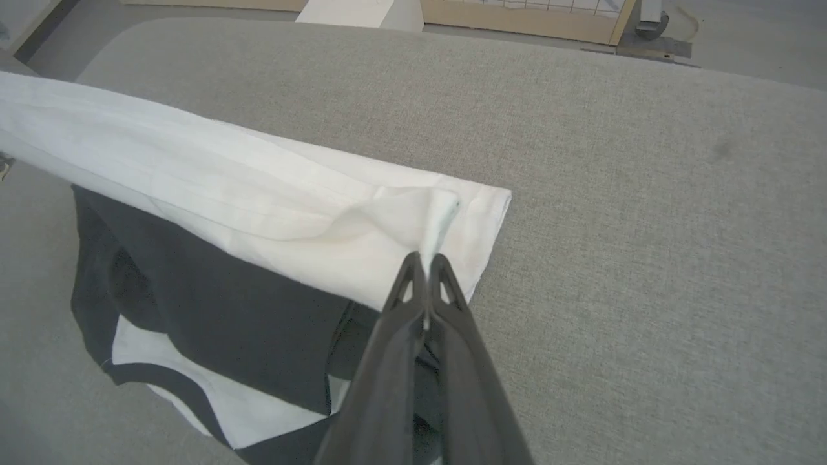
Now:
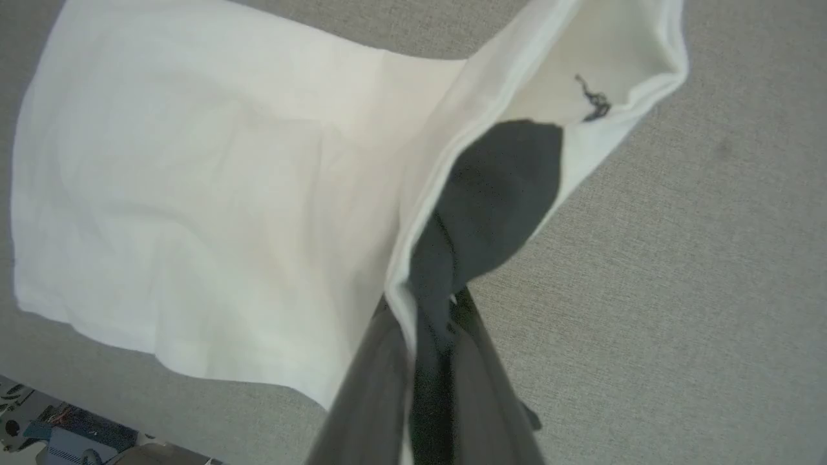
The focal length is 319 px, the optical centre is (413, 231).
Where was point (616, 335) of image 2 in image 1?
out of view
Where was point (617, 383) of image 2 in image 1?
out of view
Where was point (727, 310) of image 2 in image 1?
out of view
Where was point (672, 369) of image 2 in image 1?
out of view
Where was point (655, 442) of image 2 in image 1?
out of view
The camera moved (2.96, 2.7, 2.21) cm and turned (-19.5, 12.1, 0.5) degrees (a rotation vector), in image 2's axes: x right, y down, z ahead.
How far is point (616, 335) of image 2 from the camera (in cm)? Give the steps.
Same point in image 1: out of view, so can't triangulate
Depth: about 19.6 cm
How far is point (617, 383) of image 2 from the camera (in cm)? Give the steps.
Same point in image 1: out of view, so can't triangulate
Depth: about 19.6 cm
